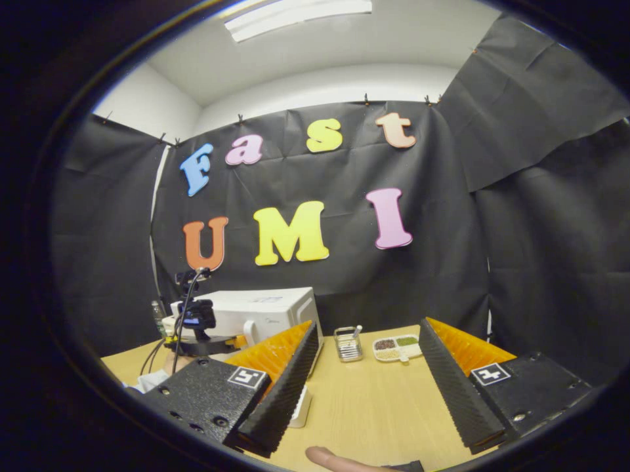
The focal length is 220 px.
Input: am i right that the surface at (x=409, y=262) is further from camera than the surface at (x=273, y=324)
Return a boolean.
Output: true
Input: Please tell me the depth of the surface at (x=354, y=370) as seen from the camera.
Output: approx. 47.3 centimeters
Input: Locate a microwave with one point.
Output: (x=265, y=311)
